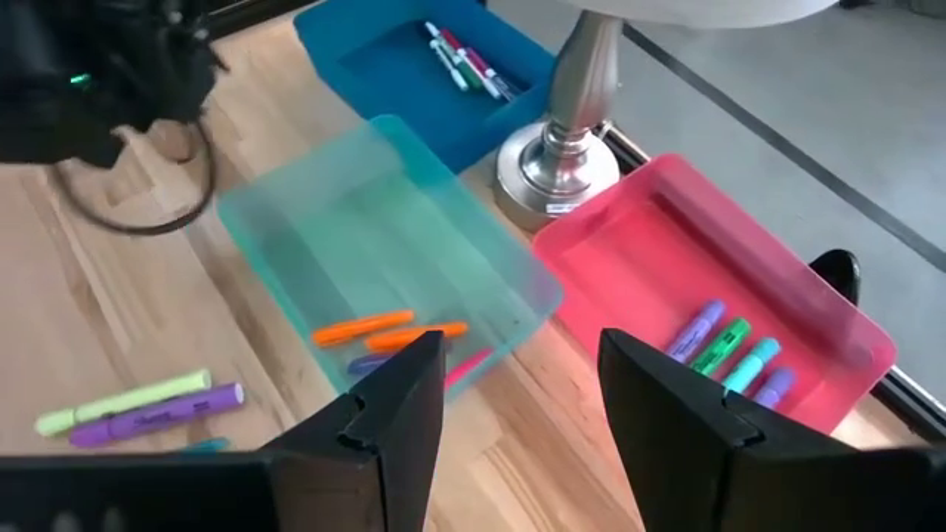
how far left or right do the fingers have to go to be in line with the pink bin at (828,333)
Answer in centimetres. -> 29.6 to the right
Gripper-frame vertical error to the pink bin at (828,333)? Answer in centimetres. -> 14.7 down
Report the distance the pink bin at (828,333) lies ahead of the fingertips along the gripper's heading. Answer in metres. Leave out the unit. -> 0.277
